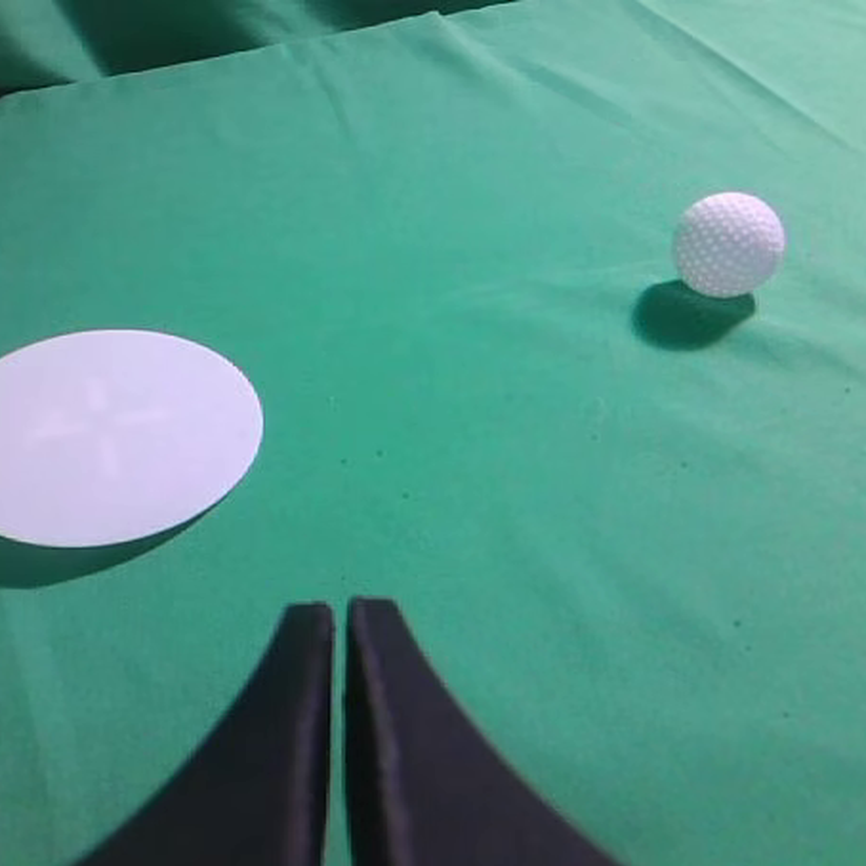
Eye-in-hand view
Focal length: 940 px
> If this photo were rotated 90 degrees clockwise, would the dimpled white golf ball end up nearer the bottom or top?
Bottom
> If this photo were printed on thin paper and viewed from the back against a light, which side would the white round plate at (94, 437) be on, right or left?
Right
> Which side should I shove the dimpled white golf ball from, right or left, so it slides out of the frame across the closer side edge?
Left
